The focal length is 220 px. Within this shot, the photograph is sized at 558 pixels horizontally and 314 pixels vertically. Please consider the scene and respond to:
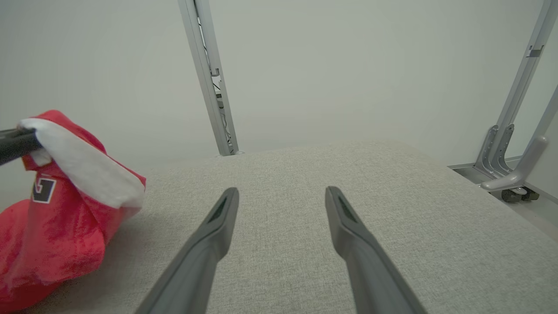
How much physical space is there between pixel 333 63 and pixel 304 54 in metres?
0.091

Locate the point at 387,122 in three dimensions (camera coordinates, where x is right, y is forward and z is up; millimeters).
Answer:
(380, 742, 178)

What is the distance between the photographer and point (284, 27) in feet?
1.893

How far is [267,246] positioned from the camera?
0.219 m

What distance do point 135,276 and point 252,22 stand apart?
0.623 m

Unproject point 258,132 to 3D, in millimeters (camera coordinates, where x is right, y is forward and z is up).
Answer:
(-68, 725, 137)

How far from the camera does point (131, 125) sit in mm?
658

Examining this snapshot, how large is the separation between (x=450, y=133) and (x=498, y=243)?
2.470ft

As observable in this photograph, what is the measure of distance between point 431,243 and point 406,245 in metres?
0.026

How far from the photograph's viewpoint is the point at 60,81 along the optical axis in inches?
22.57

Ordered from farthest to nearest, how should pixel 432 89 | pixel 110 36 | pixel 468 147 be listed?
1. pixel 468 147
2. pixel 432 89
3. pixel 110 36

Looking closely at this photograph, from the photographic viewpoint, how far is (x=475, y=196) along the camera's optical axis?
26.5 centimetres

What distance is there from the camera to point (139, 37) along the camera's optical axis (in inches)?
21.63

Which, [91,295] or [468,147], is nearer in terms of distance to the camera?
[91,295]

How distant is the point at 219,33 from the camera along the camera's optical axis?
572 mm

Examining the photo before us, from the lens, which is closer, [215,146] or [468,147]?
[215,146]

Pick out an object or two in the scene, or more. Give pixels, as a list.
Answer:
- garment (57, 217)

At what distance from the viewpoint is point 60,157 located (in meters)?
0.136
